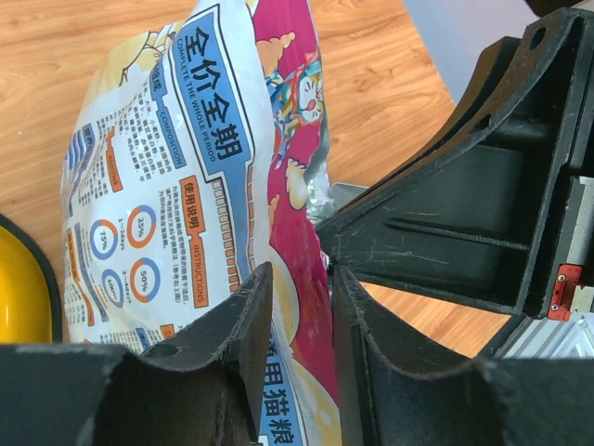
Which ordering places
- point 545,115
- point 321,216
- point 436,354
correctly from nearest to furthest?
1. point 436,354
2. point 545,115
3. point 321,216

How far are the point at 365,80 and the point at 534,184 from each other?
1.635ft

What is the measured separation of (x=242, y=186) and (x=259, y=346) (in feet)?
0.293

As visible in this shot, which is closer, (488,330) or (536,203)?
(536,203)

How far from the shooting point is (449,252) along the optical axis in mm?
148

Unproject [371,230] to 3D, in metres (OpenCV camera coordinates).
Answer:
(0.028, 0.003, 0.148)

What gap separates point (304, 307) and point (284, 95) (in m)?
0.084

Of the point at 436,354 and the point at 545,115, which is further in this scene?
the point at 545,115

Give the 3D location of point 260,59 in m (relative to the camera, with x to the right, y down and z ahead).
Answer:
(-0.015, -0.069, 0.170)

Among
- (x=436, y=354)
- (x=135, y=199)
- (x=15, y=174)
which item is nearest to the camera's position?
(x=436, y=354)

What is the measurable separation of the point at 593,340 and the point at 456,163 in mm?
780

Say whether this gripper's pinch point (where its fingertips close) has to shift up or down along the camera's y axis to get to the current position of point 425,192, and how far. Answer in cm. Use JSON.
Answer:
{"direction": "up", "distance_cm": 3.0}

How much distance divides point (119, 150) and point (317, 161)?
5.19 inches

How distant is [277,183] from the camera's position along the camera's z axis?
0.534 feet

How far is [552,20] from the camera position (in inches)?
4.82

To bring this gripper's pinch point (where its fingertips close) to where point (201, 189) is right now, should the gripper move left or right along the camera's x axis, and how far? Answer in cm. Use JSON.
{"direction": "left", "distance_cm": 4.8}

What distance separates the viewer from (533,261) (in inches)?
5.24

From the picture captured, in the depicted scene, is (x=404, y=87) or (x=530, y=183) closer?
(x=530, y=183)

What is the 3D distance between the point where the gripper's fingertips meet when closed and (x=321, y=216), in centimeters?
2.4

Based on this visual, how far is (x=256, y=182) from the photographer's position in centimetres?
17.2

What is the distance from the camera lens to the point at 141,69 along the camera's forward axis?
0.744 ft

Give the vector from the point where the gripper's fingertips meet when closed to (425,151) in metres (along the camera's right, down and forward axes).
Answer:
(0.050, -0.047, 0.011)

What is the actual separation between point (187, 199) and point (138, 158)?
0.043m

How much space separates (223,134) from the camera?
0.601ft

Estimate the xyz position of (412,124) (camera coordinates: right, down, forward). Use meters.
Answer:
(0.178, -0.151, 0.616)

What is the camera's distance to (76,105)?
408 mm

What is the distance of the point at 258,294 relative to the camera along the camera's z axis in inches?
4.39
